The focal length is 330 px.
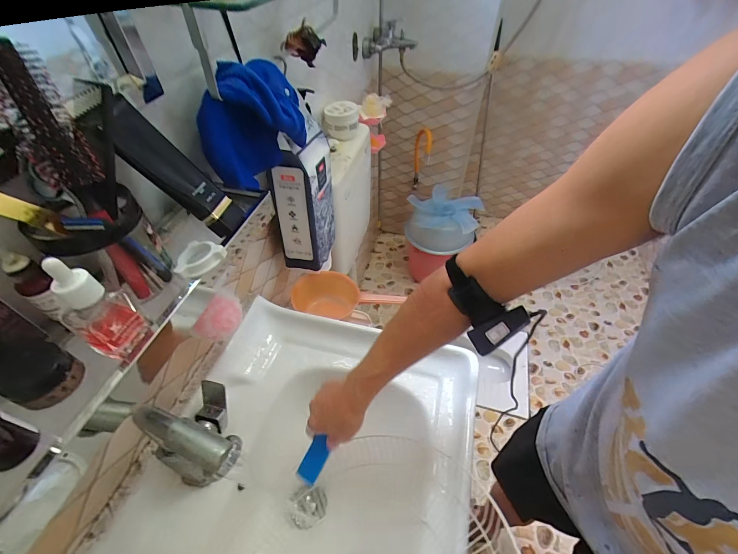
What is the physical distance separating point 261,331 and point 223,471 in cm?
37.1

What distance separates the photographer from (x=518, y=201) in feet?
6.230

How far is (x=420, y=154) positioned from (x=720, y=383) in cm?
153.0

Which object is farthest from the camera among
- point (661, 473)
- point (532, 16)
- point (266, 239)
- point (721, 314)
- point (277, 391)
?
point (532, 16)

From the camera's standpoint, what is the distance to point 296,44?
0.586 m

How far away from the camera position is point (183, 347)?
554 mm

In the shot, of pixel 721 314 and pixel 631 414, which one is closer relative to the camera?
pixel 721 314

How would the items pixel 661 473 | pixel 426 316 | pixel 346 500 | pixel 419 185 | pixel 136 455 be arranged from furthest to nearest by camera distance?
pixel 419 185 → pixel 346 500 → pixel 136 455 → pixel 426 316 → pixel 661 473

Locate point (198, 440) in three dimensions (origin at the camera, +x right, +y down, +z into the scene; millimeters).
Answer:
(-164, 157, 314)

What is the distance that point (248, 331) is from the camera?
65.3 centimetres

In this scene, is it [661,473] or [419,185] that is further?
[419,185]

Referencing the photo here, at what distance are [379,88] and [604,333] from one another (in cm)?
154.2

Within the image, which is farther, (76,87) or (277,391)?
(277,391)

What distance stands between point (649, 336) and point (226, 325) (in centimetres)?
50.1

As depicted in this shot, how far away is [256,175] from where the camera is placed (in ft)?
1.794

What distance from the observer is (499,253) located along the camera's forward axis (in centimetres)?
32.3

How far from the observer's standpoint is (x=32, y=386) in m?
0.254

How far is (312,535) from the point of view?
1.792ft

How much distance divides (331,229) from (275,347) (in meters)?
0.312

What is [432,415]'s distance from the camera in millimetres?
576

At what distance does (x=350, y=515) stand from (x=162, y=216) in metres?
0.551

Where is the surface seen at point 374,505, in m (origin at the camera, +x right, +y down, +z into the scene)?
(0.009, 0.376, 0.540)

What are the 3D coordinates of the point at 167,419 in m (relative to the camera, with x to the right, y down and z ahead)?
(-0.208, 0.147, 0.338)
